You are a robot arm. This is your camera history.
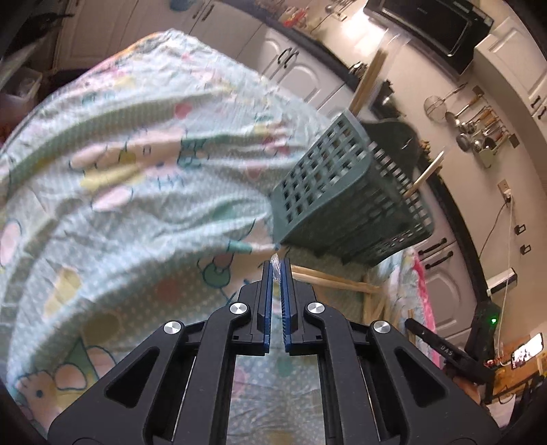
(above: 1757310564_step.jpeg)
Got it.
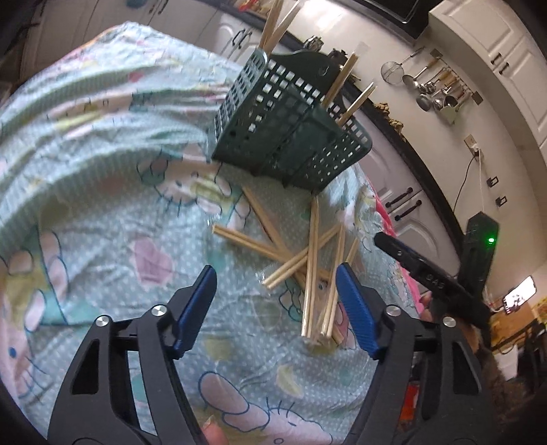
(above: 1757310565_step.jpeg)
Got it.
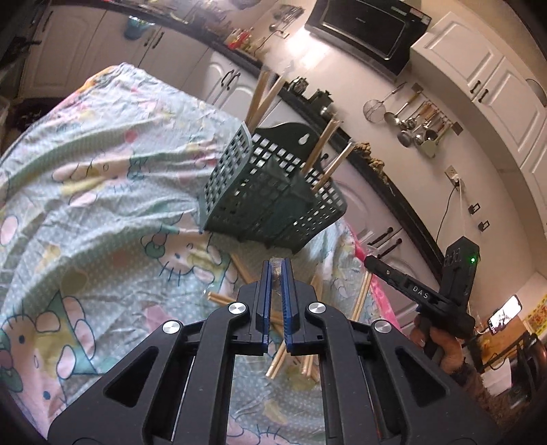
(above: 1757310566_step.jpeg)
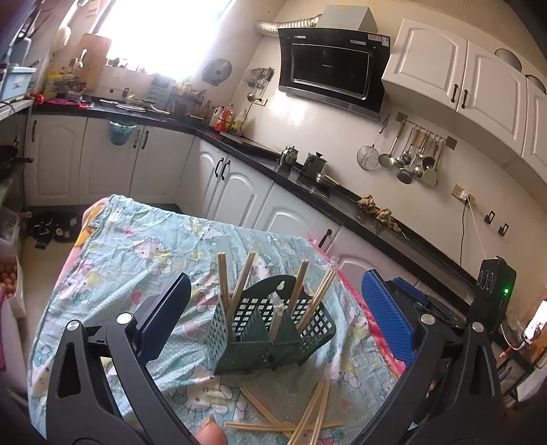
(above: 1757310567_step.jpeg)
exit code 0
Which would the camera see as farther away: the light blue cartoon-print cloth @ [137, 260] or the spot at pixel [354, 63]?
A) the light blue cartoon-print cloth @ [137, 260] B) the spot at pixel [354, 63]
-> B
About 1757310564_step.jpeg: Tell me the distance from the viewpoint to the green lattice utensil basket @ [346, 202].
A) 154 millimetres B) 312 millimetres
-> A
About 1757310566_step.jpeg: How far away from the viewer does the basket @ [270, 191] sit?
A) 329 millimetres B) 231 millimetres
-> B
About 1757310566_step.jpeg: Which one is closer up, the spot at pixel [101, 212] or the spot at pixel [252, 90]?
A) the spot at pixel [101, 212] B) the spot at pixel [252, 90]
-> A
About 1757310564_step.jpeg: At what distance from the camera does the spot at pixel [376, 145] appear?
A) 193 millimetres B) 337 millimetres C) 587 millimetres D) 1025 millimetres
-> A
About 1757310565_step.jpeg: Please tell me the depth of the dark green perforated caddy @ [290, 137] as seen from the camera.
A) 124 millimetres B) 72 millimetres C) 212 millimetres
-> C
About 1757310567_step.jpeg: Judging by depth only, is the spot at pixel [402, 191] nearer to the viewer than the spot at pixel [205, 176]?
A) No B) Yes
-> B
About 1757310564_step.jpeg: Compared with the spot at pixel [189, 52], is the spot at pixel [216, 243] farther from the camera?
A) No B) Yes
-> A
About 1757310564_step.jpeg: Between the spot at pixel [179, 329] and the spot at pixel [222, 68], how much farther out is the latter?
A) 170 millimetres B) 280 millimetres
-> B
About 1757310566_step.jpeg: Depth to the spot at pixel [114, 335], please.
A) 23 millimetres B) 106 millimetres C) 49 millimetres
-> B
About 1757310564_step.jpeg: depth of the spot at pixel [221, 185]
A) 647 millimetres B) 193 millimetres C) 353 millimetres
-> B
